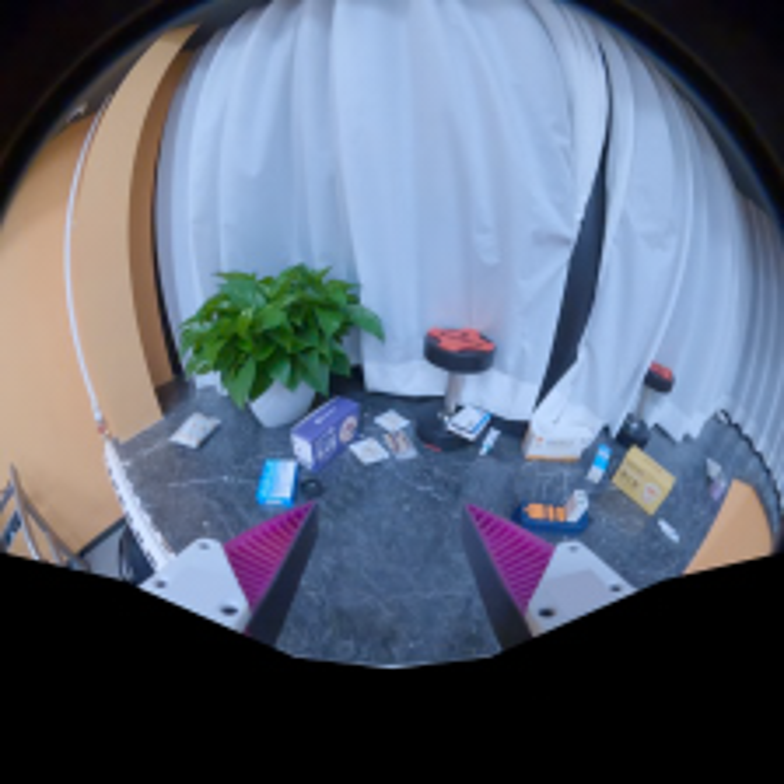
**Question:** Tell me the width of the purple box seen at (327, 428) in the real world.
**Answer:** About 0.095 metres

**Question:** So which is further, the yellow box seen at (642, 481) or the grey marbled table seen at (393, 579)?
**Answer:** The yellow box

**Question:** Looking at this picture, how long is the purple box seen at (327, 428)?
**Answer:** About 0.197 metres

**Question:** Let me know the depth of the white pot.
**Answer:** About 0.731 metres

